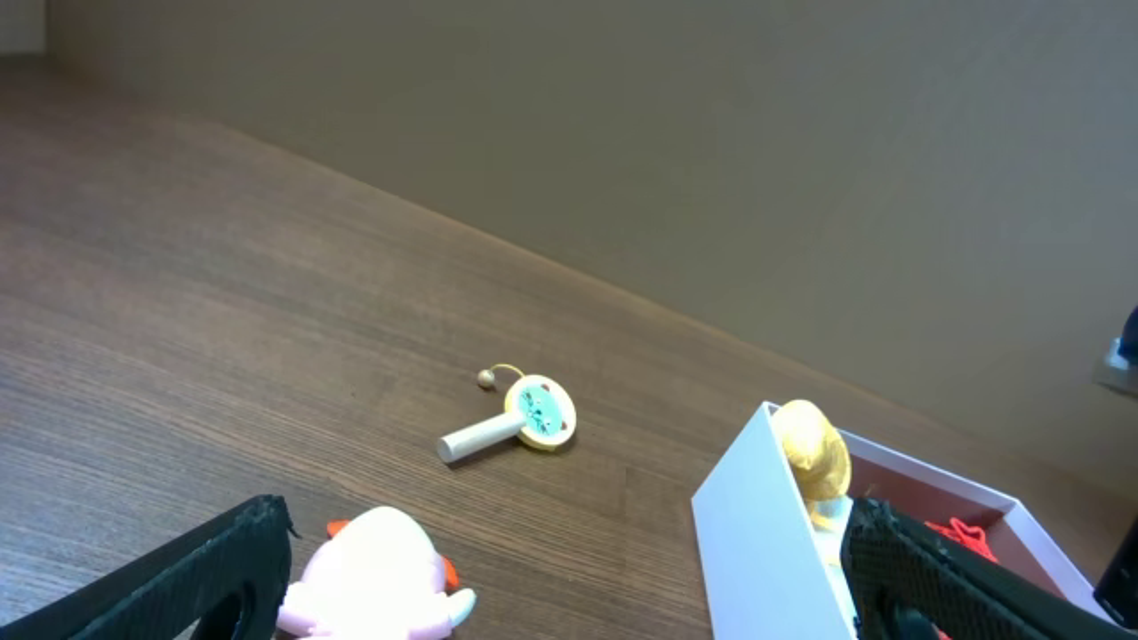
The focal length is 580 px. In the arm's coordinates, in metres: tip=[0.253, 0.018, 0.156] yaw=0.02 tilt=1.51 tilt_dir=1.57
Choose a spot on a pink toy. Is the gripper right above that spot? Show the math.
Pink toy: pixel (365, 596)
Where the gripper would land: below the image
Error right in the image ≈ -0.025 m
Error up in the image ≈ 0.065 m
Image right, in the arm's axes = (cos(yaw), sin(yaw)) = (cos(0.02), sin(0.02)) = (1.000, 0.020)
Image up, in the arm's axes = (-sin(yaw), cos(yaw)) = (-0.020, 1.000)
Move = error right × image right + error up × image up = -0.025 × (1.000, 0.020) + 0.065 × (-0.020, 1.000) = (-0.026, 0.065) m
New position = tip + move = (0.253, 0.018) + (-0.026, 0.065) = (0.227, 0.083) m
Distance to move = √((-0.026)² + 0.065²) = 0.070 m
Lined up (within 0.02 m)? 0.070 ≥ 0.02, so no
